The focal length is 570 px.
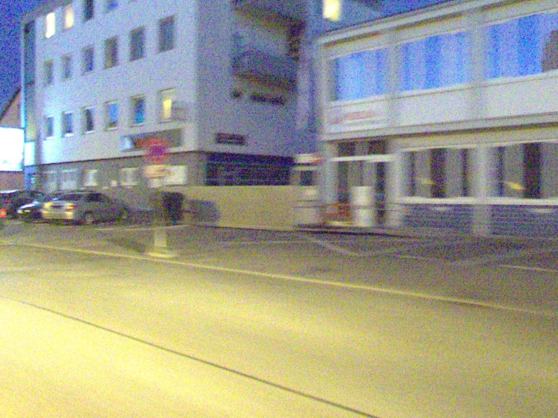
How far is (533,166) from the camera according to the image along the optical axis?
60.8 feet

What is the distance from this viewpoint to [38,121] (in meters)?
38.2

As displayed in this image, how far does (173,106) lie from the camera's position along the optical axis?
2566cm

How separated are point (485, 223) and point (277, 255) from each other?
20.8ft

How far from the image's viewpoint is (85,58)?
3386cm

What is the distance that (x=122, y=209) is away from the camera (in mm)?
28764

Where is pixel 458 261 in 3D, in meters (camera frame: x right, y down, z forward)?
(3.73, 1.08, 11.55)

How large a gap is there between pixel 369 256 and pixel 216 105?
1557cm

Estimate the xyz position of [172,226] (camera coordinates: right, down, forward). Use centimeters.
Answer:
(-445, 72, 2495)

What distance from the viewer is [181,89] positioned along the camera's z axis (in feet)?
86.4

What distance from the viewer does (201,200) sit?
25400mm

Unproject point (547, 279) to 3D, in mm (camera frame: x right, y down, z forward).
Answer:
(4573, 1179, 9302)

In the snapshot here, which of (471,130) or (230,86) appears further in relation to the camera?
(230,86)

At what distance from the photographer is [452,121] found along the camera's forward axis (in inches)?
630

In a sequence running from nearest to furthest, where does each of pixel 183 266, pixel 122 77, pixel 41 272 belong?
pixel 41 272 < pixel 183 266 < pixel 122 77

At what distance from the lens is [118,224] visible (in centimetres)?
2555

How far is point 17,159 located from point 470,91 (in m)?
30.8

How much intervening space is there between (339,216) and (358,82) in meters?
4.63

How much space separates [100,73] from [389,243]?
23.0 meters

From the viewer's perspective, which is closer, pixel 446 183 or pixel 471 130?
pixel 471 130

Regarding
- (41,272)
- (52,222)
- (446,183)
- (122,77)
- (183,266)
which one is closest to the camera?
(41,272)

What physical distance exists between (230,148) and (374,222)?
11704mm

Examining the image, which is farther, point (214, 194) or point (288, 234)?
point (214, 194)
